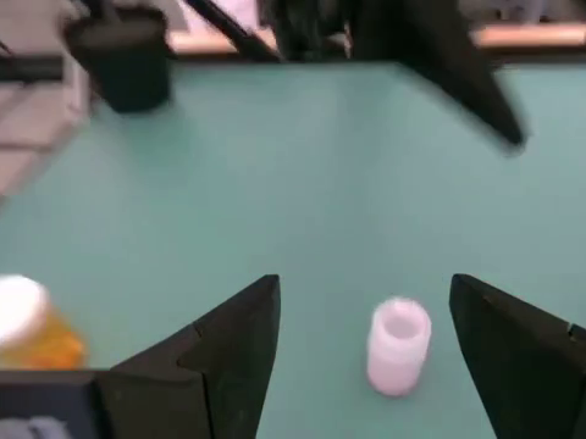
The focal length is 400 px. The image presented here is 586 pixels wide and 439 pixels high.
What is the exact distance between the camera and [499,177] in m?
0.364

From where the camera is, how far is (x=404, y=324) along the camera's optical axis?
20.8cm

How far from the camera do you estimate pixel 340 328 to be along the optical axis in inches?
10.70

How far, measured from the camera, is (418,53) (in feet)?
0.491

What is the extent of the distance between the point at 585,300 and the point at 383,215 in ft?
0.539

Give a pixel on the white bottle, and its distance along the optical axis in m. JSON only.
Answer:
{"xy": [399, 345], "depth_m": 0.197}

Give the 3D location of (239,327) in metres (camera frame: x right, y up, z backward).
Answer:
(-0.010, -0.020, -0.073)

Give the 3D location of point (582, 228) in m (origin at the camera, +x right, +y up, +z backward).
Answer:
(0.245, -0.008, -0.311)

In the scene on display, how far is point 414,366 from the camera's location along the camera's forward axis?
21.3 centimetres

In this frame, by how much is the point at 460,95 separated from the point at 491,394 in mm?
105

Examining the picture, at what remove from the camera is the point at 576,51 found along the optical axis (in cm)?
51.8

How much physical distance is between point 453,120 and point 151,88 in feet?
1.180

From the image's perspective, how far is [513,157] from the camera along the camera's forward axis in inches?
15.06

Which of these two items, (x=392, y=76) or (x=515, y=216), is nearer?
(x=515, y=216)

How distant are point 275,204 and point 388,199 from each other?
0.105 metres

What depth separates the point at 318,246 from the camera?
327 mm

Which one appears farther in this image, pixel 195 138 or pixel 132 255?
pixel 195 138

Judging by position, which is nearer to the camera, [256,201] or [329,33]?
[329,33]
